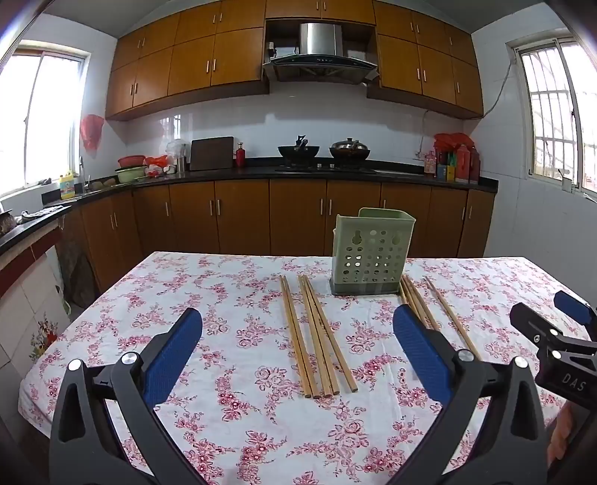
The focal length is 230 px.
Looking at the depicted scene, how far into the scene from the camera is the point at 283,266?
484 millimetres

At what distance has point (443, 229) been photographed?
1.55 m

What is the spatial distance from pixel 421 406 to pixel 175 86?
2.17 meters

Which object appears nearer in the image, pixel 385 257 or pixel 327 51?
pixel 385 257

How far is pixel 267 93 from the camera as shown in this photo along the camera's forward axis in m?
1.71

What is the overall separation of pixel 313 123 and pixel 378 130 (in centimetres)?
59.2

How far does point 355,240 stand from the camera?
0.35 meters

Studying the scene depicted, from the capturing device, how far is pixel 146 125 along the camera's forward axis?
5.824 ft

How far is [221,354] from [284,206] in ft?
4.30

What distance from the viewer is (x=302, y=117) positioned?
179.6cm

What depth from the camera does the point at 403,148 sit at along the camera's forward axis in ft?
6.10

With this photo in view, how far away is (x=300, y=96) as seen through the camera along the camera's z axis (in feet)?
5.68

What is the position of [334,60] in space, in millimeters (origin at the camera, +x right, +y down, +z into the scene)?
(263, -1294, 1247)

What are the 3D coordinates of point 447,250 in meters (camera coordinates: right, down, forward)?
(1.237, 0.069, 1.611)

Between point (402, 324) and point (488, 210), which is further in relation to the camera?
point (488, 210)

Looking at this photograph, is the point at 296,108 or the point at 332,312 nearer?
the point at 332,312

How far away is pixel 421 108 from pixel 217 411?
8.099 ft
